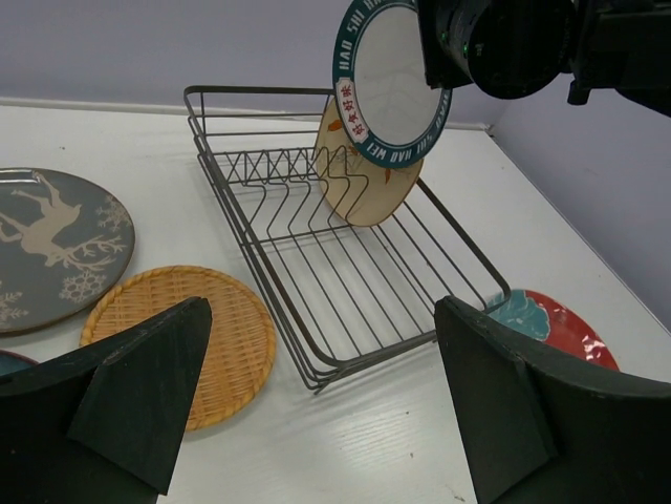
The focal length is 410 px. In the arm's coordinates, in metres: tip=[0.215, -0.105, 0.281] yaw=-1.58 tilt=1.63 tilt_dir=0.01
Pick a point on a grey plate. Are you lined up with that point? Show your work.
Grey plate: pixel (66, 231)
Going straight down, the gripper lands at: (234, 489)
Offset right in the image ≈ -0.221 m
Offset up in the image ≈ 0.230 m
Image right, in the arm's axes = (cos(yaw), sin(yaw)) = (cos(-1.58), sin(-1.58)) = (-0.009, -1.000)
Image up, in the arm's axes = (-sin(yaw), cos(yaw)) = (1.000, -0.009)
Move = offset right * image right + offset up * image up = -0.221 * (-0.009, -1.000) + 0.230 * (1.000, -0.009) = (0.232, 0.219) m
Target = tip + move = (0.215, -0.105) + (0.232, 0.219) = (0.447, 0.114) m
Distance to move = sqrt(0.232^2 + 0.219^2) = 0.319 m
Lined up (within 0.02 m)? 0.319 >= 0.02, so no
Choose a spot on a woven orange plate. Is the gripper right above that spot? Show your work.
Woven orange plate: pixel (241, 349)
Going straight down, the gripper lands at: (234, 489)
Offset right in the image ≈ -0.015 m
Offset up in the image ≈ 0.123 m
Image right, in the arm's axes = (cos(yaw), sin(yaw)) = (cos(-1.58), sin(-1.58)) = (-0.009, -1.000)
Image up, in the arm's axes = (-sin(yaw), cos(yaw)) = (1.000, -0.009)
Move = offset right * image right + offset up * image up = -0.015 * (-0.009, -1.000) + 0.123 * (1.000, -0.009) = (0.123, 0.014) m
Target = tip + move = (0.215, -0.105) + (0.123, 0.014) = (0.338, -0.091) m
Distance to move = sqrt(0.123^2 + 0.014^2) = 0.124 m
Lined up (within 0.02 m)? 0.124 >= 0.02, so no
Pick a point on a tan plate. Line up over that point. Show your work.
Tan plate: pixel (364, 191)
Going straight down, the gripper lands at: (234, 489)
Offset right in the image ≈ 0.105 m
Offset up in the image ≈ 0.346 m
Image right, in the arm's axes = (cos(yaw), sin(yaw)) = (cos(-1.58), sin(-1.58)) = (-0.009, -1.000)
Image up, in the arm's axes = (-sin(yaw), cos(yaw)) = (1.000, -0.009)
Move = offset right * image right + offset up * image up = 0.105 * (-0.009, -1.000) + 0.346 * (1.000, -0.009) = (0.345, -0.108) m
Target = tip + move = (0.215, -0.105) + (0.345, -0.108) = (0.560, -0.213) m
Distance to move = sqrt(0.345^2 + (-0.108)^2) = 0.362 m
Lined up before the move (within 0.02 m)? 0.362 >= 0.02, so no
